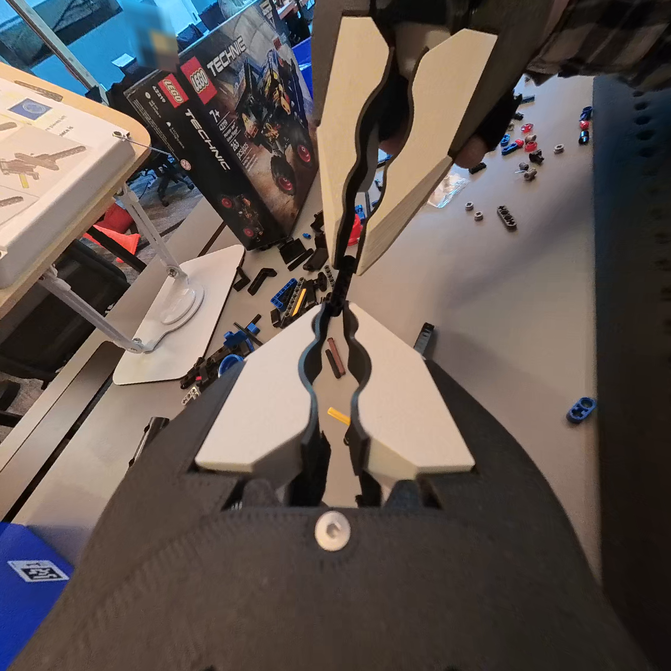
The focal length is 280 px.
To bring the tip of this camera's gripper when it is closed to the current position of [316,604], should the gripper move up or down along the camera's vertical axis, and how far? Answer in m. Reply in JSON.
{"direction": "down", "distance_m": 0.055}

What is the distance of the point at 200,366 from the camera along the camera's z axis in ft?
1.02

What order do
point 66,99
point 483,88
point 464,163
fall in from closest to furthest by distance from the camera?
point 483,88 < point 464,163 < point 66,99

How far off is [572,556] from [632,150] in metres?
0.30

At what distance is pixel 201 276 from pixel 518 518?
18.27 inches

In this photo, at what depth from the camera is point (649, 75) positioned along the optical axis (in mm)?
185

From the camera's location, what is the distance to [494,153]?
308mm

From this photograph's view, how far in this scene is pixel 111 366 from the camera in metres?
0.41

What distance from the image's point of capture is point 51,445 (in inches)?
14.44

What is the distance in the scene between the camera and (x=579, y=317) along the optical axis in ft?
0.61

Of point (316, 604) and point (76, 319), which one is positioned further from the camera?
point (76, 319)

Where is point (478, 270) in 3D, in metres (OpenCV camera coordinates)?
(0.121, -0.055, 0.238)

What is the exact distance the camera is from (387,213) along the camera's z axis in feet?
0.42

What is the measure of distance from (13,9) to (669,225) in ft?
27.32

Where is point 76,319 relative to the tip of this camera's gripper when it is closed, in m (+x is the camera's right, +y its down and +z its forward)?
(-1.035, -0.048, 0.974)

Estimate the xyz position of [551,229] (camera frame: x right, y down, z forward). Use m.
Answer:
(0.176, -0.086, 0.229)

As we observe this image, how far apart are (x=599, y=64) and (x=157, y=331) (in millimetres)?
500

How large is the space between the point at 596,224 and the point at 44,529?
0.57m

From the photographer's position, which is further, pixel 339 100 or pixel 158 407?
pixel 158 407

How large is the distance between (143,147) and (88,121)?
0.05 metres

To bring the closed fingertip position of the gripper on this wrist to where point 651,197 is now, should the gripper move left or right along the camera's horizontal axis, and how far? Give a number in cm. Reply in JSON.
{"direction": "right", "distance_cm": 21.1}

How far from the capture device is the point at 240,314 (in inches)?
13.63

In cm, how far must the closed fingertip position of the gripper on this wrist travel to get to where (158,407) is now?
27.7

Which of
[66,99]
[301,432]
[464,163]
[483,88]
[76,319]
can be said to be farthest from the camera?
[76,319]

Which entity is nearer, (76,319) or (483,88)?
(483,88)

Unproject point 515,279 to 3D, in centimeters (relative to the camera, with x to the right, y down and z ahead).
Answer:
(14.0, -4.4, 21.9)

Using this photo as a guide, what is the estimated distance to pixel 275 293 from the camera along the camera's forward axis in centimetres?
33.9
